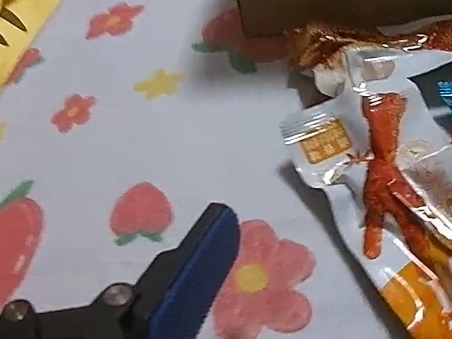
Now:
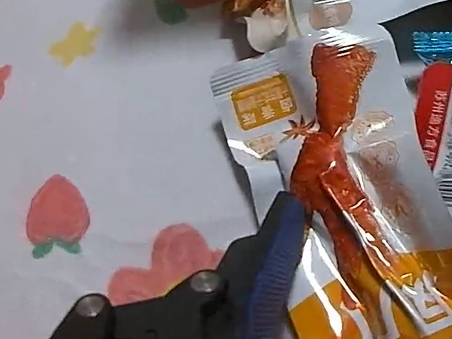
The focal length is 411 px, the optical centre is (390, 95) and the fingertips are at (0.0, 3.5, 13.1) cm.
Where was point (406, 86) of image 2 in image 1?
[435, 121]
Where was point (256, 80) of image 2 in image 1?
[316, 125]
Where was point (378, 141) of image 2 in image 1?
[424, 157]
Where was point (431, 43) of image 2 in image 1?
out of view
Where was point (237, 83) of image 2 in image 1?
[301, 128]
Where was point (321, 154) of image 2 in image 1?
[384, 170]
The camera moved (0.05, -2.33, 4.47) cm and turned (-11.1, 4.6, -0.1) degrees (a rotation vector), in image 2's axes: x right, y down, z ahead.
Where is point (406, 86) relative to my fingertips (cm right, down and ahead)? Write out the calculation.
In image 1: (435, 121)
Lens distortion: small
Corrected for the turn = (435, 121) rotated by (11.1, -4.6, 0.1) degrees = (402, 41)
Disparity in y = 41 - 86 = -45 px
Pixels from centre = 41 - 95 = -54 px
Depth = (focal length * move down - pixels from centre * move ahead) / disparity = (411 * (-2.33) - (-54) * 4.47) / (-45) = (-957.63 - (-241.38)) / (-45) = -716.25 / (-45) = 15.9 cm
Right of the camera = (x - centre x) * depth / focal length = (406 - 390) * 15.9 / 411 = 0.6 cm
Down from the camera = (y - centre y) * depth / focal length = (86 - 95) * 15.9 / 411 = -0.3 cm
From the fingertips = (right, down, depth) - fingertips = (0.6, -0.3, 15.9) - (0.0, 3.5, 13.1) = (0.6, -3.8, 2.8) cm
Would the fingertips close on that exact spot? no
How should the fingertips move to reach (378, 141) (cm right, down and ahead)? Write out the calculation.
In image 1: (424, 157)
Lens distortion: small
Corrected for the turn = (424, 157) rotated by (11.1, -4.6, 0.1) degrees = (391, 77)
Disparity in y = 77 - 141 = -64 px
Pixels from centre = 77 - 95 = -18 px
Depth = (focal length * move down - pixels from centre * move ahead) / disparity = (411 * (-2.33) - (-18) * 4.47) / (-64) = (-957.63 - (-80.46)) / (-64) = -877.17 / (-64) = 13.7 cm
Right of the camera = (x - centre x) * depth / focal length = (378 - 390) * 13.7 / 411 = -0.4 cm
Down from the camera = (y - centre y) * depth / focal length = (141 - 95) * 13.7 / 411 = 1.5 cm
From the fingertips = (right, down, depth) - fingertips = (-0.4, 1.5, 13.7) - (0.0, 3.5, 13.1) = (-0.4, -2.0, 0.6) cm
Would the fingertips close on that exact spot? maybe
